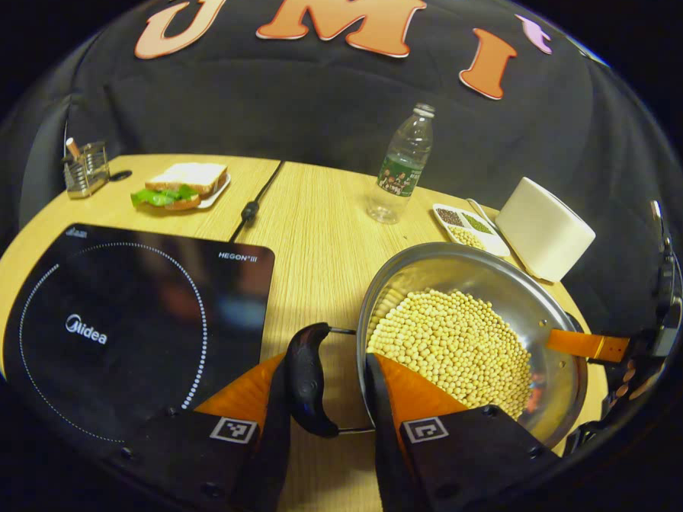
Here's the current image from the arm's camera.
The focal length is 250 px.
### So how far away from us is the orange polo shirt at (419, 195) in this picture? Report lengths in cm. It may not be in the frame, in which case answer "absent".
absent

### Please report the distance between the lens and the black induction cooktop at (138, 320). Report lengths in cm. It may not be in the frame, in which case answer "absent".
12.6 centimetres

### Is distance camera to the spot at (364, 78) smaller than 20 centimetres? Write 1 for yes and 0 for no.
0

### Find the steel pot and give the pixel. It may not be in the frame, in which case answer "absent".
(450, 257)

